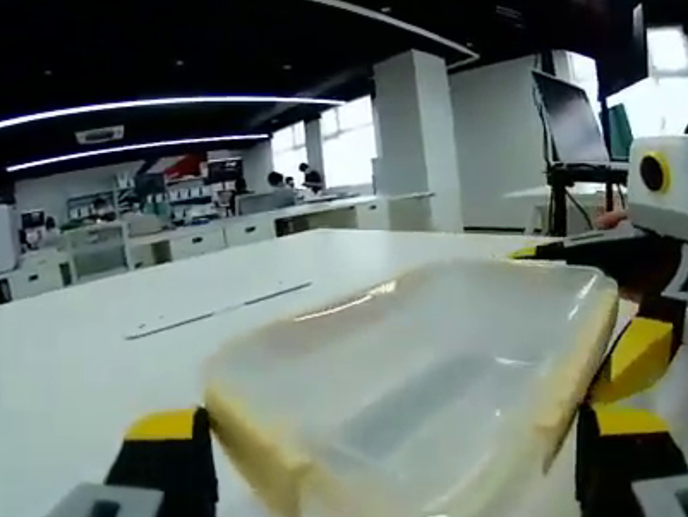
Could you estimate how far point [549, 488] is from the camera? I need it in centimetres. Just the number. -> 12.3
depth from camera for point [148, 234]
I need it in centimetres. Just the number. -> 275.7
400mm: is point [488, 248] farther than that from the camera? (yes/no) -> Yes.
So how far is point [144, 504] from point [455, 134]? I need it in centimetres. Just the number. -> 547.9
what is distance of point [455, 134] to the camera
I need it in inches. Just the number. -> 194.1
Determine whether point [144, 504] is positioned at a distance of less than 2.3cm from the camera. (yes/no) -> No.
